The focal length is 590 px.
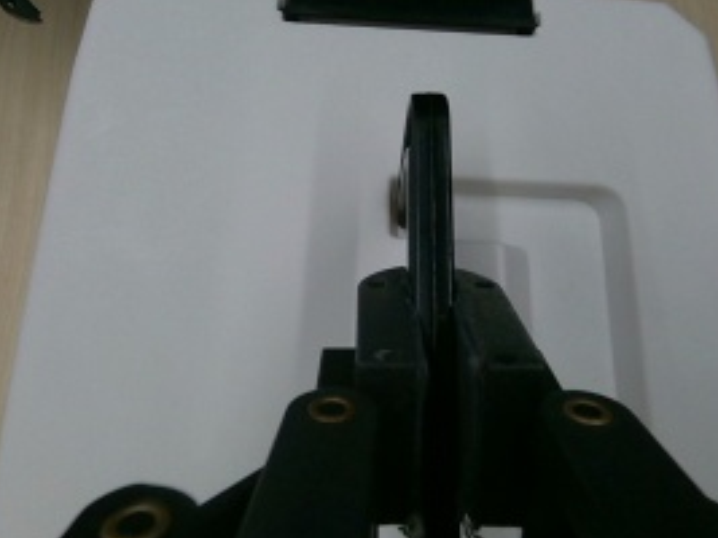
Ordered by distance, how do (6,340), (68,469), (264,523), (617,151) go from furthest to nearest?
(6,340)
(617,151)
(68,469)
(264,523)

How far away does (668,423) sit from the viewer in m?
0.12

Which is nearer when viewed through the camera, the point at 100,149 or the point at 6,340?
the point at 100,149

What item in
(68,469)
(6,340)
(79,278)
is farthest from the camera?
(6,340)

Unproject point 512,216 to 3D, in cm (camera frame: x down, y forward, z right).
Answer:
(-1.3, 14.8, 3.9)

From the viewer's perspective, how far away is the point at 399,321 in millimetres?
86

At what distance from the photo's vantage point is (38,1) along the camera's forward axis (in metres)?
0.34

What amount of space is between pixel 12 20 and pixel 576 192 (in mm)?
346

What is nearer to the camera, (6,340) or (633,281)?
(633,281)

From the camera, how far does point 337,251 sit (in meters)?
0.13

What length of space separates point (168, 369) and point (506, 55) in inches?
4.60

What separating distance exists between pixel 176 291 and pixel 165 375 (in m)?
0.03

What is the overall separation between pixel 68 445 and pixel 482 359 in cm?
7.9

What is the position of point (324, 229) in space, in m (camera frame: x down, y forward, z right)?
(-0.009, 0.133, -0.008)

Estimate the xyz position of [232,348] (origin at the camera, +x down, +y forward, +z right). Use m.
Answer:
(0.016, 0.118, -0.026)

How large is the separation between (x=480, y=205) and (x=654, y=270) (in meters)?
0.04

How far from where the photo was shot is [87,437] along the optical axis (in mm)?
107

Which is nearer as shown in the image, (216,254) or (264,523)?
(264,523)

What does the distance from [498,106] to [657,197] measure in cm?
4.6

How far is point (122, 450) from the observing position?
10.7cm

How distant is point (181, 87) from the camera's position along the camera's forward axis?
165mm

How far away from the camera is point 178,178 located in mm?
155

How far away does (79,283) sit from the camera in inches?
4.90
